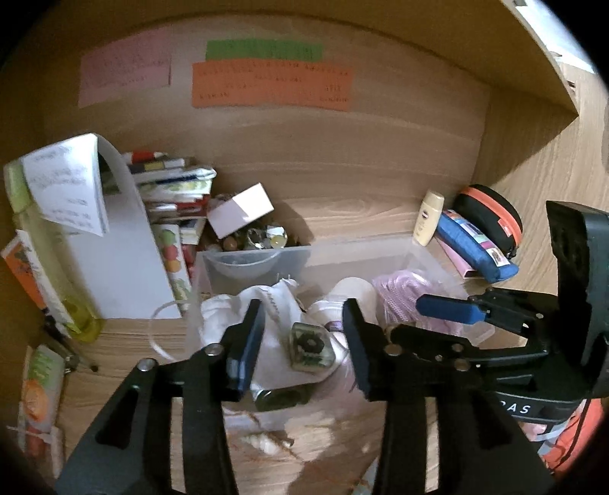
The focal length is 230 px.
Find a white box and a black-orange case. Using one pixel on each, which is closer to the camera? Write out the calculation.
White box: at (239, 209), depth ≈ 24.9 cm
Black-orange case: at (491, 213), depth ≈ 30.7 cm
Compare the depths: 24.9 < 30.7
Closer to the camera: white box
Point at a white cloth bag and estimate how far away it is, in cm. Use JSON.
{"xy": [232, 308], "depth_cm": 15.6}
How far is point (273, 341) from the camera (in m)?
0.146
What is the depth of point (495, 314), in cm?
12.8
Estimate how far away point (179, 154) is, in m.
0.255
